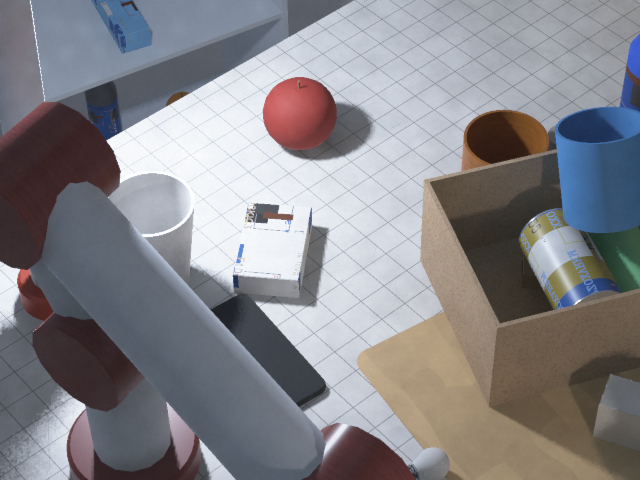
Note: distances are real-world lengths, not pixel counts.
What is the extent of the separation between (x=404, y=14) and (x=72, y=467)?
0.758 m

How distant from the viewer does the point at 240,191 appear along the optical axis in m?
1.745

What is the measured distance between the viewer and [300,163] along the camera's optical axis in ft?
5.817

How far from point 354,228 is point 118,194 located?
0.263 m

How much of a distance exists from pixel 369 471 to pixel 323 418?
14.25 inches

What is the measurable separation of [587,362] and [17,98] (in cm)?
59.4

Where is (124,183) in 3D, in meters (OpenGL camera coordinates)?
(-0.197, 0.057, -1.602)

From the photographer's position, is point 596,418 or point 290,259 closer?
point 596,418

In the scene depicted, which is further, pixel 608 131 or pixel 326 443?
pixel 608 131

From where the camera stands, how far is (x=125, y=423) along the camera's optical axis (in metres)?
1.402

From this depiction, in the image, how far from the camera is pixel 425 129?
1.807 m

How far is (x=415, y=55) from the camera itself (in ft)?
6.211

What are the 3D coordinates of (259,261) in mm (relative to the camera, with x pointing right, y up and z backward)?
(-62, -22, -1637)

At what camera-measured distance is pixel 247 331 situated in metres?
1.601

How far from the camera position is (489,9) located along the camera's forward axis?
6.393 feet

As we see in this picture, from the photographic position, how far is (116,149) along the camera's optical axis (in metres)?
1.793

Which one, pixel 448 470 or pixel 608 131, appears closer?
pixel 448 470
